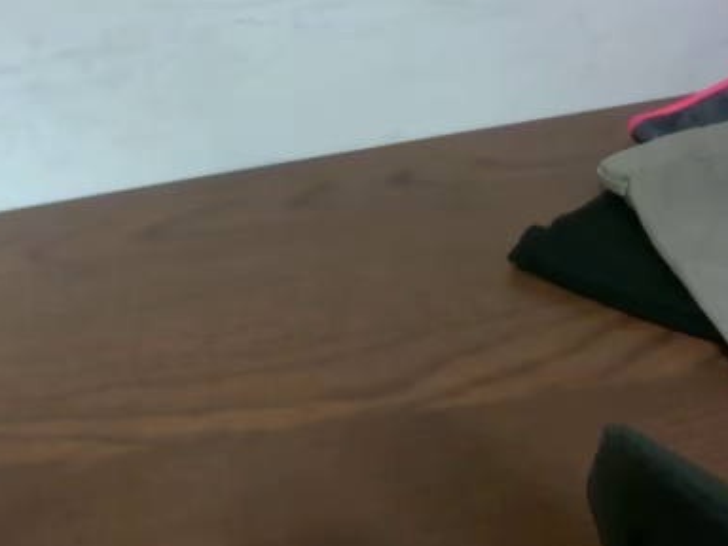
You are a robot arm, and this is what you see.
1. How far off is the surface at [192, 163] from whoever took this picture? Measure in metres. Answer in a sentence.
The estimated depth of the surface at [192, 163] from the camera is 0.589 m.
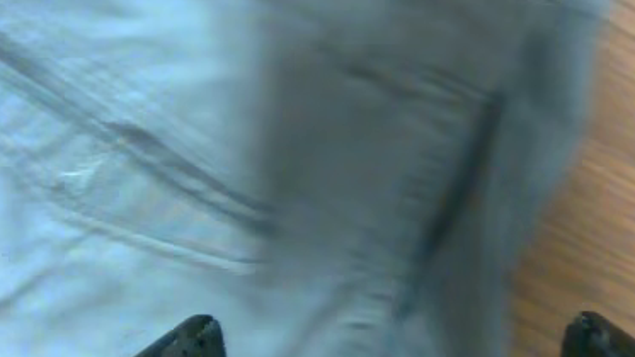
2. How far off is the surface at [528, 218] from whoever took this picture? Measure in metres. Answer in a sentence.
The estimated depth of the surface at [528, 218] from the camera is 0.195 m.
